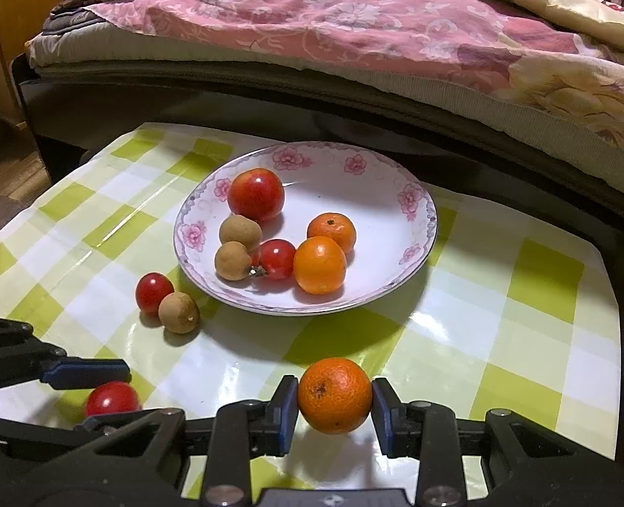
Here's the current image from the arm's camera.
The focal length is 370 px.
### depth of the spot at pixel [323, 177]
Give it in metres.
0.317

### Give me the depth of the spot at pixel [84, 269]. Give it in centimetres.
26.9

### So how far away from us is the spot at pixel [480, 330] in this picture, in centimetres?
21.8

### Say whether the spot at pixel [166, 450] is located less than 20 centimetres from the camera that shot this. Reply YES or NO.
YES

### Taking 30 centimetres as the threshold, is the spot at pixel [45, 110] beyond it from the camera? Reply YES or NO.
YES

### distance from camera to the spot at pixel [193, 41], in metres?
0.335

